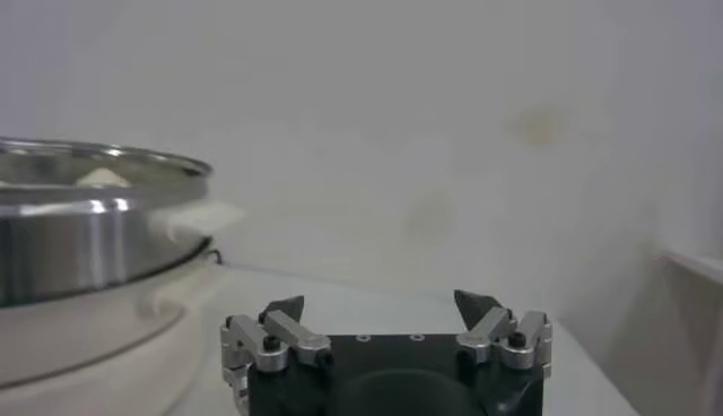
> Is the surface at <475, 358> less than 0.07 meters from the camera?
No
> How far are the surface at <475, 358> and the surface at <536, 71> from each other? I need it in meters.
The distance is about 0.55 meters.
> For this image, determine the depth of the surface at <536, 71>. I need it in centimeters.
Approximately 57 centimeters.
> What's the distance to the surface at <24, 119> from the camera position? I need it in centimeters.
About 70 centimeters from the camera.
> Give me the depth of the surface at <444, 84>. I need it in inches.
Depth: 23 inches.
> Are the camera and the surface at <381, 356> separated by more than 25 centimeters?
No
